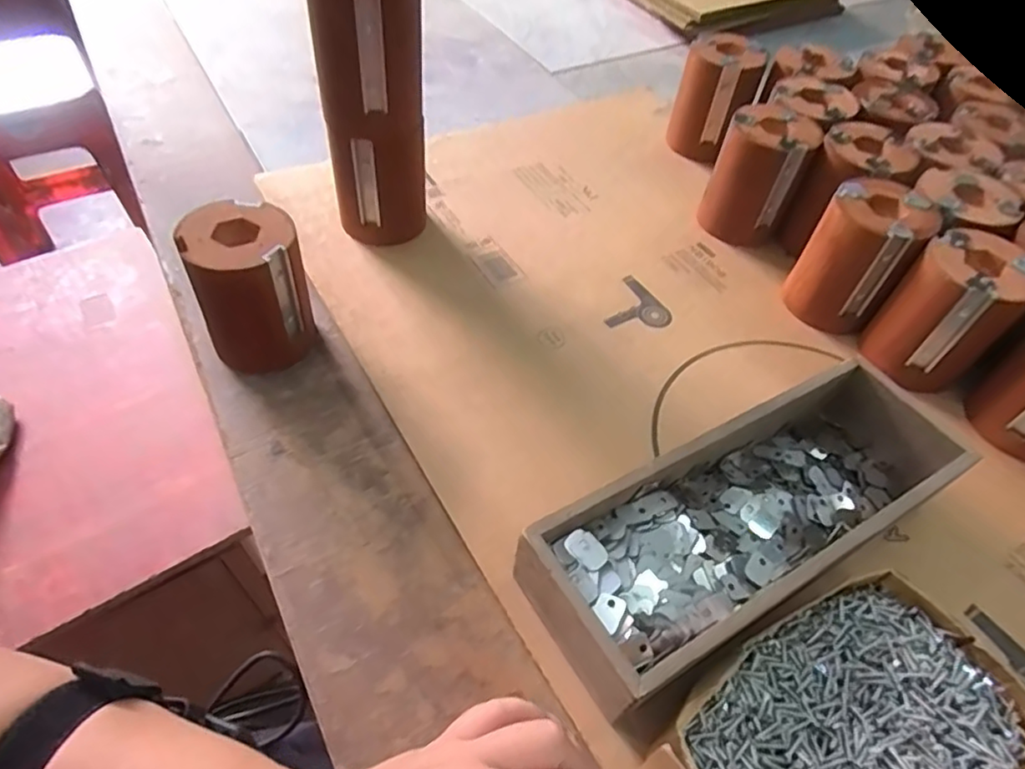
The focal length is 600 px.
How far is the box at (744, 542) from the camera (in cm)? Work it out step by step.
Edge pixels: (553, 640), (898, 398)
Real size ≈ 26.2 cm
Size in the image = √((898 - 553)² + (640 - 398)²) = 421 px
Distance = focal length · real size / size in the image = 600 · 26.2 / 421 = 37.3 cm
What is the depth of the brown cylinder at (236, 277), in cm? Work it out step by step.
Edge pixels: (221, 200), (278, 371)
Real size ≈ 13.3 cm
Size in the image = √((278 - 221)² + (371 - 200)²) = 180 px
Distance = focal length · real size / size in the image = 600 · 13.3 / 180 = 44.3 cm
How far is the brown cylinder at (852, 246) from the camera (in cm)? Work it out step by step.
Edge pixels: (906, 187), (801, 321)
Real size ≈ 14.4 cm
Size in the image = √((906 - 801)² + (321 - 187)²) = 170 px
Distance = focal length · real size / size in the image = 600 · 14.4 / 170 = 50.8 cm
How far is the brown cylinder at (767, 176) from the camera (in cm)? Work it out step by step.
Edge pixels: (786, 108), (720, 241)
Real size ≈ 14.0 cm
Size in the image = √((786 - 720)² + (241 - 108)²) = 148 px
Distance = focal length · real size / size in the image = 600 · 14.0 / 148 = 56.8 cm
